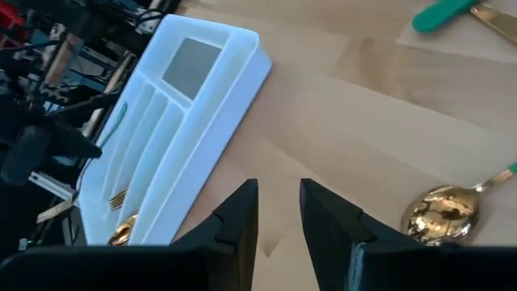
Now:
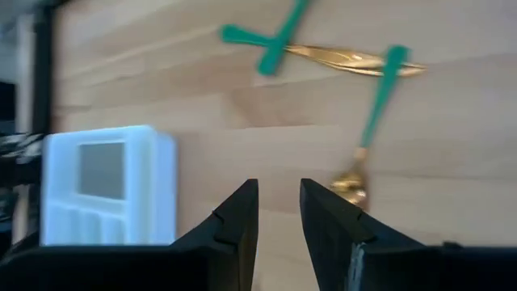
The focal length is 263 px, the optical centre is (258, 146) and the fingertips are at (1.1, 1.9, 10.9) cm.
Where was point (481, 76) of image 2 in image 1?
out of view
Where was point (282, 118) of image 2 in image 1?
[408, 91]
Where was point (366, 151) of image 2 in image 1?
[507, 177]
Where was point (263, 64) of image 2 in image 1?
[422, 16]
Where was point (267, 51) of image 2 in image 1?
[438, 2]
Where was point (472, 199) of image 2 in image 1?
out of view
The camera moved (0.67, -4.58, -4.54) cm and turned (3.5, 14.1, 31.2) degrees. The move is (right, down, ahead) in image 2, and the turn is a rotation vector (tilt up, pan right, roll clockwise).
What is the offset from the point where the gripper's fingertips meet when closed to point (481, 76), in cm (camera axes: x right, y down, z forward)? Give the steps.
Match in image 1: out of view, so can't triangulate
Estimated depth ≈ 20.3 cm
Right of the camera ≈ 17.4 cm
Down from the camera ≈ -5.5 cm
Offset = (right, down, depth) - fingertips = (17.4, -5.5, 20.3) - (1.1, 1.9, 10.9) = (16.3, -7.4, 9.4) cm
Between the fingers? no
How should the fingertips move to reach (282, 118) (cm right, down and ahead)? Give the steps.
Match in image 1: (408, 91)
Lens distortion: small
With the camera's turn undone = (408, 91) rotated by (-3.5, -14.1, -31.2) degrees = (293, 64)
Disparity in y = 64 - 118 = -54 px
Pixels from centre = 64 - 146 = -82 px
Depth = (focal length * move down - pixels from centre * move ahead) / disparity = (263 * (-4.58) - (-82) * (-4.54)) / (-54) = (-1204.54 - 372.28) / (-54) = -1576.82 / (-54) = 29.2 cm
Right of the camera = (x - centre x) * depth / focal length = (282 - 258) * 29.2 / 263 = 2.7 cm
Down from the camera = (y - centre y) * depth / focal length = (118 - 146) * 29.2 / 263 = -3.1 cm
Offset = (right, down, depth) - fingertips = (2.7, -3.1, 29.2) - (1.1, 1.9, 10.9) = (1.6, -5.0, 18.3) cm
Between the fingers? no
